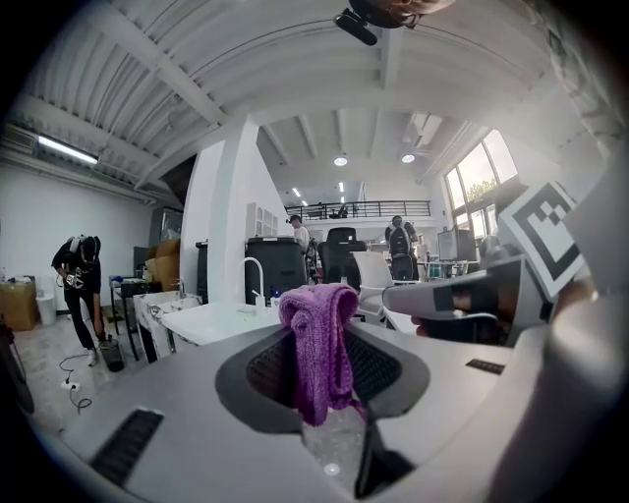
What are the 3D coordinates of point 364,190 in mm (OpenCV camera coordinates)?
(2070, -2667, 6109)

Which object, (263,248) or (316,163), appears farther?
(316,163)

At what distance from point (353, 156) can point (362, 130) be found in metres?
1.498

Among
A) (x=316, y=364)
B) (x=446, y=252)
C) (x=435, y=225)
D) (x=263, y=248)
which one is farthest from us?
(x=435, y=225)

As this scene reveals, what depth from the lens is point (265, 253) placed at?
4.361 feet

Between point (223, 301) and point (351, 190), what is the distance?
6633 mm

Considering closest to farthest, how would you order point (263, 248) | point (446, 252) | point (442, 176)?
1. point (263, 248)
2. point (446, 252)
3. point (442, 176)

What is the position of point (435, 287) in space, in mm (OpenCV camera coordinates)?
(93, 29, 97)

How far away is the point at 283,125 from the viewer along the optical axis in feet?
14.717

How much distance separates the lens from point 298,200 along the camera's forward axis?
22.199ft

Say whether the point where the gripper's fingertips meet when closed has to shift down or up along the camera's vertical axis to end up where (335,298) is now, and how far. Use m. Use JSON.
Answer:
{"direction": "up", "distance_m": 0.022}

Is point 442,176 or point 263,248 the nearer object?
point 263,248

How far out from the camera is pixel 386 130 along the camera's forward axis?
432.3 centimetres

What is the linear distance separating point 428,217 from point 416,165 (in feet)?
8.288

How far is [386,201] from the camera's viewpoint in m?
5.986

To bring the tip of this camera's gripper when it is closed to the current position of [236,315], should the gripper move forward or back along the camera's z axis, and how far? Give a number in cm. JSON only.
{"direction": "forward", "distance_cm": 69.3}

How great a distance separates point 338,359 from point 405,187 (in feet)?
24.683

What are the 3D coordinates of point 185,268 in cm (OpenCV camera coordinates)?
(-162.1, 22.3, 147.2)

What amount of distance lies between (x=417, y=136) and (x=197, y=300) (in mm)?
6477

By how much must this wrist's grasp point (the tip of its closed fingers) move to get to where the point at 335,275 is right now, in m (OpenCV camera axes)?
(0.191, 0.215, 1.459)

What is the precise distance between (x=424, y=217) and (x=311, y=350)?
7.293 metres

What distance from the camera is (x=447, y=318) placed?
8.8 cm

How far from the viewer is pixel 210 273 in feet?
3.504

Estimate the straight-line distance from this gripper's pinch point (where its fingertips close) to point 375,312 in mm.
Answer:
1150

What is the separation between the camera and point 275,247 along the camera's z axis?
1.341 meters

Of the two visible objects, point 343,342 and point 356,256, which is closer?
point 343,342

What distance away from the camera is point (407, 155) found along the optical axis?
4.687 m
